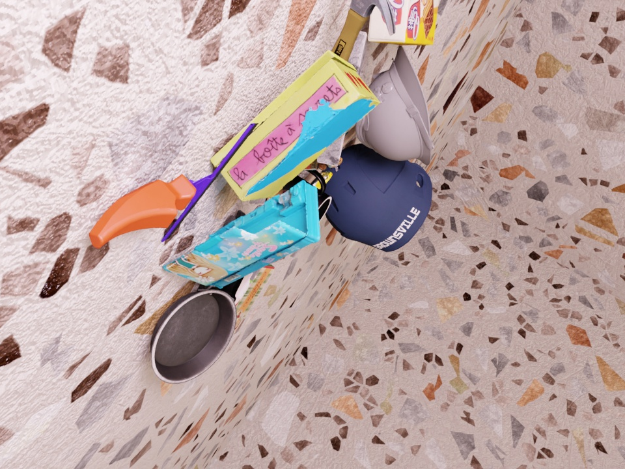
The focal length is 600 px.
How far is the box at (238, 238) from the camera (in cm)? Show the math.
Edges: (169, 272), (317, 188)
True size ~ 24.9 cm
Apparent size = sqrt((317 - 169)**2 + (272 - 188)**2) = 170 px
Depth = focal length * true size / apparent size = 600 * 24.9 / 170 = 87.9 cm
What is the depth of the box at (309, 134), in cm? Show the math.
Edges: (230, 186), (357, 71)
True size ~ 23.8 cm
Apparent size = sqrt((357 - 230)**2 + (186 - 71)**2) = 171 px
Depth = focal length * true size / apparent size = 600 * 23.8 / 171 = 83.5 cm
